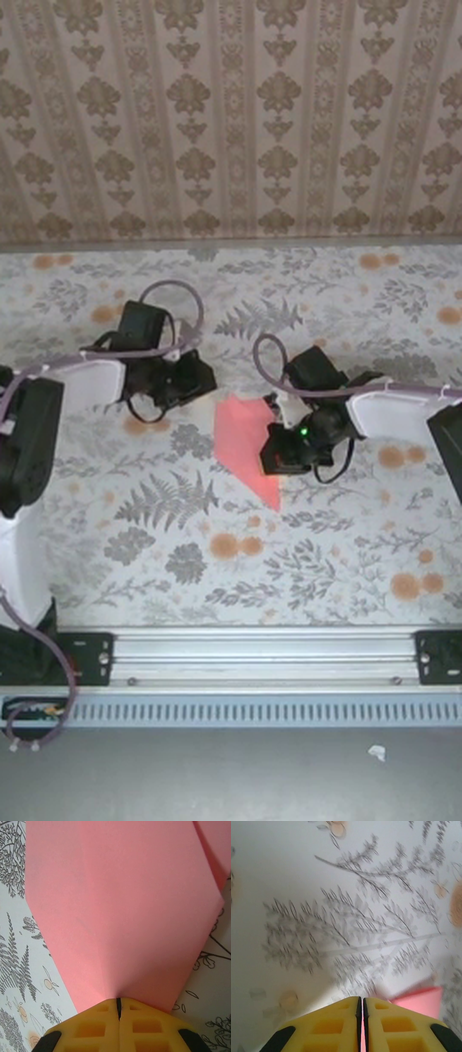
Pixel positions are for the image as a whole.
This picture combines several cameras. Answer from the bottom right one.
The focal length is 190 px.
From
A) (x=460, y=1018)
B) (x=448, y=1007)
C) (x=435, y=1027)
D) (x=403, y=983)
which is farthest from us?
(x=460, y=1018)

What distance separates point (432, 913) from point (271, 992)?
0.439 feet

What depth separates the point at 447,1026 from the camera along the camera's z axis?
0.641 ft

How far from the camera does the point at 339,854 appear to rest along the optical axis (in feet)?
0.32

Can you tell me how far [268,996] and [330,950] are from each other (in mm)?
36

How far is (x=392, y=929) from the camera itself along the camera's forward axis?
12.8 cm

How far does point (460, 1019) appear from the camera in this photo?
21.4cm

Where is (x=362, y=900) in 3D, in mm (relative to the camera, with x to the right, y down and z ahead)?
(10, -21, 110)

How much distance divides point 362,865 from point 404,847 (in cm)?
4.1

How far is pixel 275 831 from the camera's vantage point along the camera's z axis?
80mm

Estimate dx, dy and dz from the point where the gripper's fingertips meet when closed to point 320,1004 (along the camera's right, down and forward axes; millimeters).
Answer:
(-22, 2, 8)

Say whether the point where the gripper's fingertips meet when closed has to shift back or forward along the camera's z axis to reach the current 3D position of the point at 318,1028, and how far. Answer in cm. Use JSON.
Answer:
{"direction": "back", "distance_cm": 2.4}

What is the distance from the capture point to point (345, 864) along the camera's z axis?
0.10 meters

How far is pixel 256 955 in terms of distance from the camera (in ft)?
0.27

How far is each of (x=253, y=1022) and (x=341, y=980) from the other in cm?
4.6

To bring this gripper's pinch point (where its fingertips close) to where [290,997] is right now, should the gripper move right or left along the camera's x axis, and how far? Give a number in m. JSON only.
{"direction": "left", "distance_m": 0.035}

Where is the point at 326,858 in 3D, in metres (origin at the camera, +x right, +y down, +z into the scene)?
(-0.010, -0.039, 0.094)

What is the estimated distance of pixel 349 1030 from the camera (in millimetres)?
61

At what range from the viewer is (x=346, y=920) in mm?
105

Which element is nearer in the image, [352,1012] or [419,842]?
[352,1012]

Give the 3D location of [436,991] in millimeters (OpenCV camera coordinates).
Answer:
(81, 50, 163)

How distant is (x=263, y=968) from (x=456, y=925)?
17.9cm

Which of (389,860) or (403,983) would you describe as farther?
(403,983)

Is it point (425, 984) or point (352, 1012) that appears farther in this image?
point (425, 984)

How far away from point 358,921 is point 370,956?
24mm

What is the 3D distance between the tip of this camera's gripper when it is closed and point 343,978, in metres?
0.02

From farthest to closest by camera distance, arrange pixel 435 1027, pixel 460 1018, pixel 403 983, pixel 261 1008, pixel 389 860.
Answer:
1. pixel 460 1018
2. pixel 403 983
3. pixel 389 860
4. pixel 261 1008
5. pixel 435 1027
